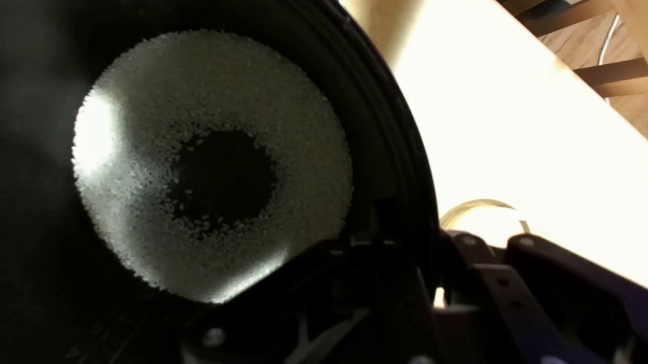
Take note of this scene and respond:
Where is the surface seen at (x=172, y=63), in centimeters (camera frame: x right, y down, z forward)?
(-8.0, -6.2, 19.3)

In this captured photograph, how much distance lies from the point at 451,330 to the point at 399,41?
16.79 inches

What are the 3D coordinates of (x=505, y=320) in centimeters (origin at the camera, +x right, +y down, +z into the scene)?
(3.9, 3.0, 8.2)

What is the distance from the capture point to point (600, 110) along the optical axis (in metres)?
0.471

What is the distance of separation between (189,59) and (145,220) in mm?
95

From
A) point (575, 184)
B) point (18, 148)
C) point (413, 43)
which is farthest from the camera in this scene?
point (575, 184)

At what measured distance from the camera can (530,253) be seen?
0.384 feet

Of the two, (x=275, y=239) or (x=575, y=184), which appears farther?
(x=575, y=184)

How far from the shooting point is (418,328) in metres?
0.079

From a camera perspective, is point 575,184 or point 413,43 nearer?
point 413,43

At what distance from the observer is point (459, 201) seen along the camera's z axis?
0.512m

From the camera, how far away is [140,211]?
21.5 cm

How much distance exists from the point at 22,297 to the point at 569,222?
0.586 metres

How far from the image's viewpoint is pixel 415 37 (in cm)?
45.3

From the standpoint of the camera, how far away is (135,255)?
0.220m

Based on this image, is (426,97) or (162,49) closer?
(162,49)

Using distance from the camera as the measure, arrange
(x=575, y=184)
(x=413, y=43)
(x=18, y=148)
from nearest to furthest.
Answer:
1. (x=18, y=148)
2. (x=413, y=43)
3. (x=575, y=184)

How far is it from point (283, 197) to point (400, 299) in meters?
0.132

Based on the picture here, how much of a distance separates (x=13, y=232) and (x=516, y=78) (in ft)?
1.657

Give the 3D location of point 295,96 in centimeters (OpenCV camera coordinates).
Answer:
(-1.6, -4.6, 19.7)

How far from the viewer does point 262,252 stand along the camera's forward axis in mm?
220

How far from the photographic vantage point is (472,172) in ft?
1.639

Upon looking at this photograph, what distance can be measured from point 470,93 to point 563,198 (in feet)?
0.643
